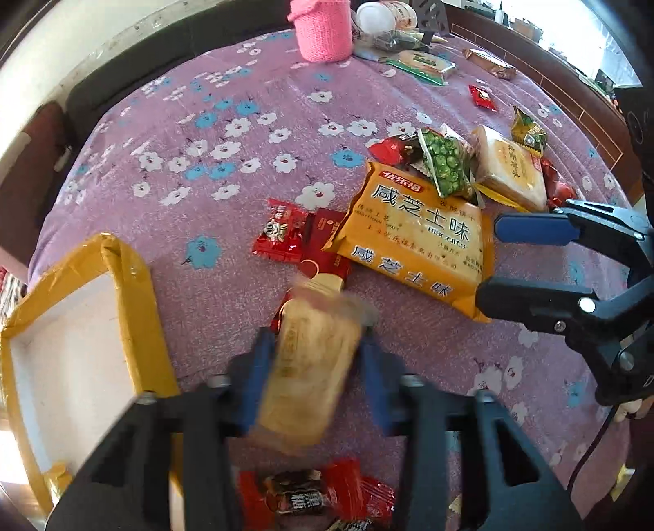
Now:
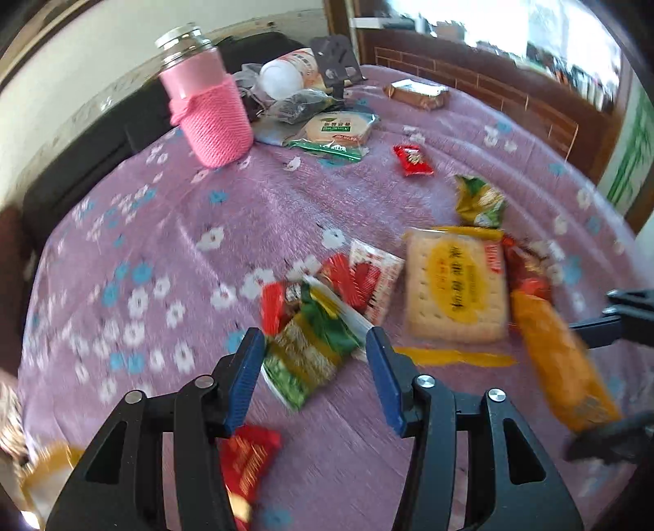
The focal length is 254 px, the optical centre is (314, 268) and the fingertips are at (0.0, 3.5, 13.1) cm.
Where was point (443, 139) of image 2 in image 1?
[506, 96]
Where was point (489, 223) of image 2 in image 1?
[534, 143]
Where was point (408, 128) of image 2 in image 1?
[480, 81]
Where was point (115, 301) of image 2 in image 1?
[210, 125]
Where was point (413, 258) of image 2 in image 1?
[484, 139]
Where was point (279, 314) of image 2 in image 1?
[398, 149]
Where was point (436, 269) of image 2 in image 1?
[500, 150]
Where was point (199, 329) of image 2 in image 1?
[305, 146]
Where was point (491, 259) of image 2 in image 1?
[534, 163]
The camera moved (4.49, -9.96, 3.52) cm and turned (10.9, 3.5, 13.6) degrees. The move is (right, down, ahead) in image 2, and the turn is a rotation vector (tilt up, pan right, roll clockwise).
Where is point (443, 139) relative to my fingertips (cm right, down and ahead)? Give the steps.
Same point in image 1: (506, 96)
Lens distortion: too large to triangulate
Depth ≈ 24.0 cm
Right of the camera ≈ 15.1 cm
Down from the camera ≈ -15.2 cm
From the fingertips = (right, down, depth) - fingertips = (15.1, -15.2, 24.0) - (0.0, 3.5, 13.1) = (15.1, -18.7, 10.9) cm
Would the fingertips close on that exact spot? no
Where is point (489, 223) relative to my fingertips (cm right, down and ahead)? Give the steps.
Same point in image 1: (534, 143)
Lens distortion: too large to triangulate
Depth ≈ 14.7 cm
Right of the camera ≈ 12.4 cm
Down from the camera ≈ -3.2 cm
From the fingertips = (right, down, depth) - fingertips = (12.4, -3.2, 14.7) - (0.0, 3.5, 13.1) = (12.4, -6.7, 1.6) cm
Would the fingertips close on that exact spot? no
